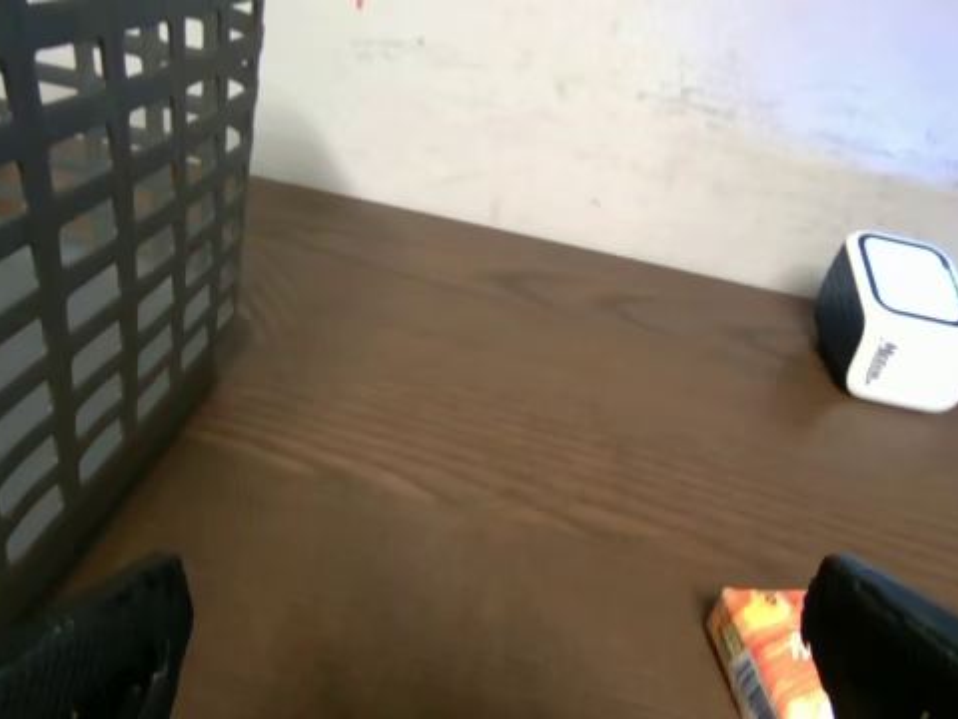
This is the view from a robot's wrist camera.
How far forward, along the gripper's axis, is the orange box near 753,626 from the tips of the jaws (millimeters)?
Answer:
114
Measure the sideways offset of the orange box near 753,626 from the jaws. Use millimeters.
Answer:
right: 104
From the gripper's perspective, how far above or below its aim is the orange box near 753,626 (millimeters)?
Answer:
down: 136
